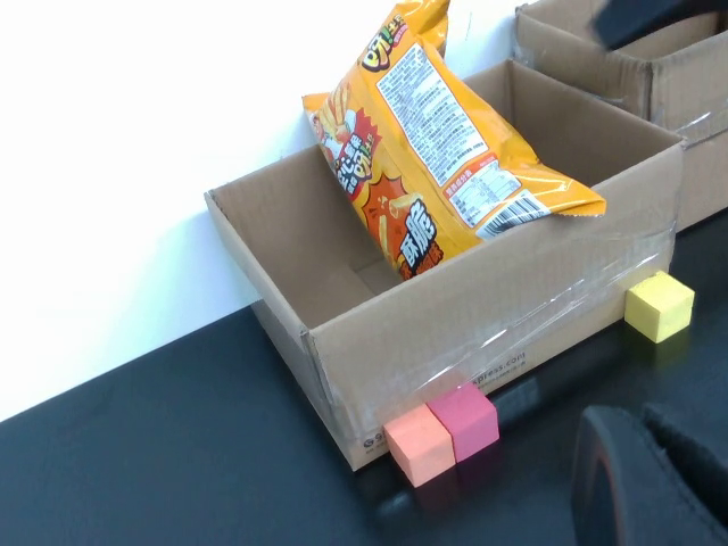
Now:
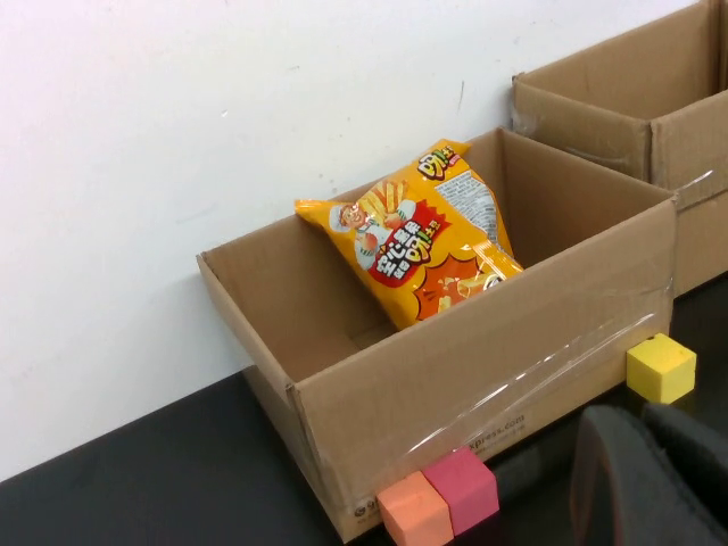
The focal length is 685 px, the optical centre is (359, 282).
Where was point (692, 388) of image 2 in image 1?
[687, 324]
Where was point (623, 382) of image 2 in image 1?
[622, 318]
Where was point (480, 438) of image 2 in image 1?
[483, 374]
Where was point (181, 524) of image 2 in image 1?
[199, 452]
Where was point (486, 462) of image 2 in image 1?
[488, 395]
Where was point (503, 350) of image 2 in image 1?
[508, 293]
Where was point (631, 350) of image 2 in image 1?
[632, 289]
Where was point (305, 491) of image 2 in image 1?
[316, 422]
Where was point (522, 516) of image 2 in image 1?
[521, 447]
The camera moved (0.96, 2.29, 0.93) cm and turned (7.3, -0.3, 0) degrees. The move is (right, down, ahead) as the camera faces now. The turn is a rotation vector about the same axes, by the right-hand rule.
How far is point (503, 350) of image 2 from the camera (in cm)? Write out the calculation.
In image 1: (508, 293)
Lens distortion: small
Without the rotation = (508, 293) rotated by (-7.3, 0.3, 0) degrees = (513, 381)
Disparity in y = 381 - 350 = 31 px
Pixels from centre = 381 - 282 = 99 px
Depth = (focal length × move down - pixels from centre × move ahead) / disparity = (685 × 2.29 - 99 × 0.93) / 31 = (1568.65 - 92.07) / 31 = 1476.58 / 31 = 47.6 cm
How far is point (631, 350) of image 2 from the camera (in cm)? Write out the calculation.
In image 1: (632, 289)
Lens distortion: small
Without the rotation = (632, 289) rotated by (-7.3, 0.3, 0) degrees = (639, 377)
Disparity in y = 377 - 350 = 27 px
Pixels from centre = 377 - 282 = 95 px
Depth = (focal length × move down - pixels from centre × move ahead) / disparity = (685 × 2.29 - 95 × 0.93) / 27 = (1568.65 - 88.35) / 27 = 1480.3 / 27 = 54.8 cm
